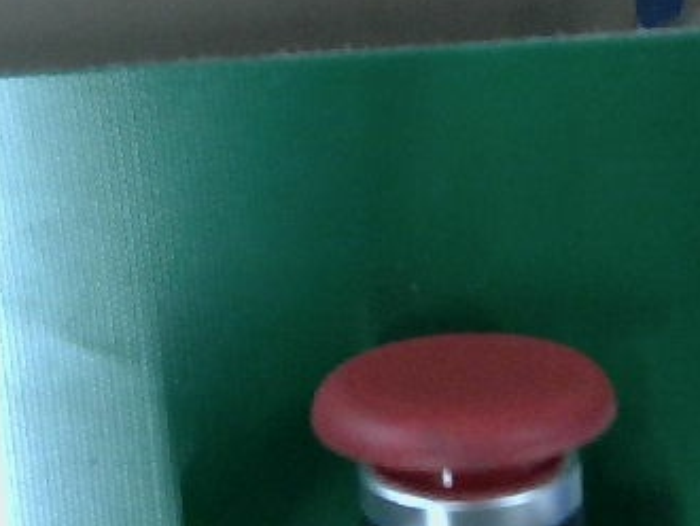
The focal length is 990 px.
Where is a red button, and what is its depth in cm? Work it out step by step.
Pixel: (457, 414)
Opposite edges: (312, 414), (614, 414)
Apparent size = 614 - 312 = 302 px
True size ≈ 4.0 cm
Depth = focal length * true size / apparent size = 990 * 4.0 / 302 = 13.1 cm
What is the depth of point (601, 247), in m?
0.148
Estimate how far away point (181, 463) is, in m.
0.153
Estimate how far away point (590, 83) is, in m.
0.144
